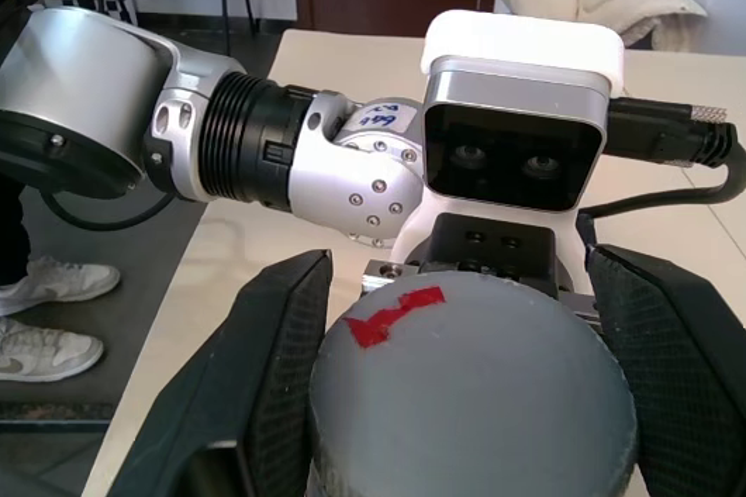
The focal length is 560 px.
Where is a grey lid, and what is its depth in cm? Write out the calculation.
Location: (482, 427)
Opposite edges: (313, 411), (634, 411)
Span in the image = 634 - 313 = 321 px
True span: about 4.4 cm
Distance = focal length * true span / span in the image = 560 * 4.4 / 321 = 7.7 cm
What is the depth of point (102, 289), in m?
1.308
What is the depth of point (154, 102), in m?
0.225
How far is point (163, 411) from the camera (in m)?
0.061
